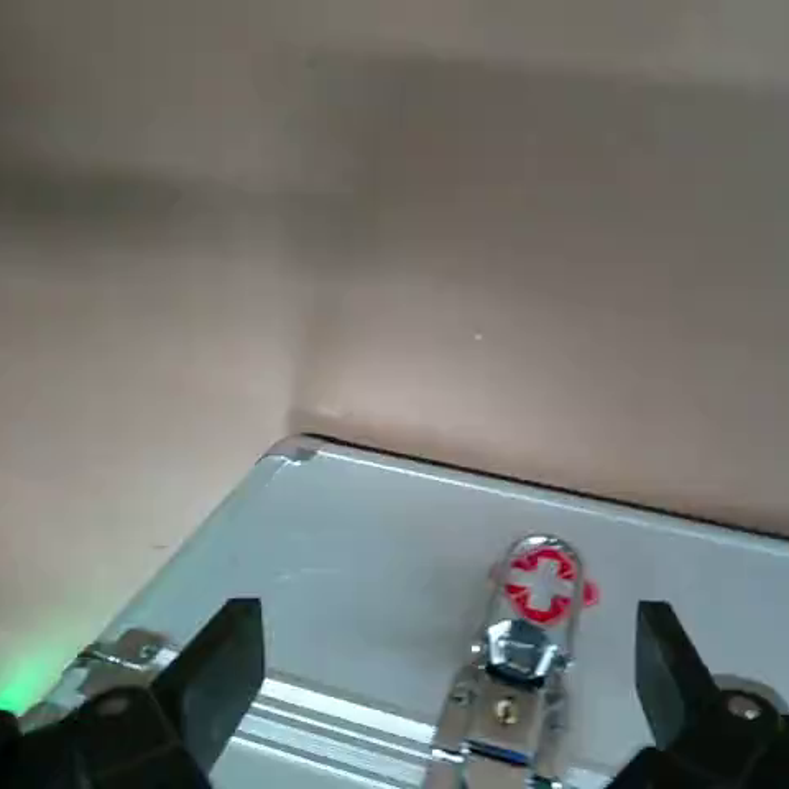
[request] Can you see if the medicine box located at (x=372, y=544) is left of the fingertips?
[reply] yes
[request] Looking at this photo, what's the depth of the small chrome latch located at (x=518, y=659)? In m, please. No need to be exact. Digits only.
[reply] 0.17
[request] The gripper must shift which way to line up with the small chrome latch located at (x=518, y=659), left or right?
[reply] right
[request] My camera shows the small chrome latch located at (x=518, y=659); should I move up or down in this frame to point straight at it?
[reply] down
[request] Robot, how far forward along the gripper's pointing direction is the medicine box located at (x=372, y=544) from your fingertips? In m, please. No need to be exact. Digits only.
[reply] 0.06
